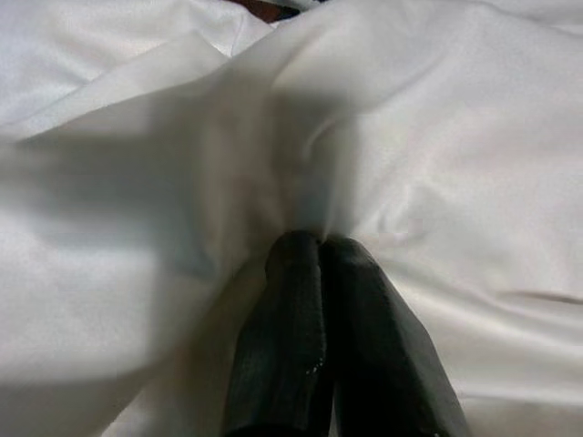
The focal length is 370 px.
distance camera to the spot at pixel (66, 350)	0.075 m
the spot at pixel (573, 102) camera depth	0.096 m
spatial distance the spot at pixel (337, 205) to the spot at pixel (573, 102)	0.067 m
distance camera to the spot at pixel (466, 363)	0.095 m
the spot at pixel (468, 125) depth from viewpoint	0.096 m
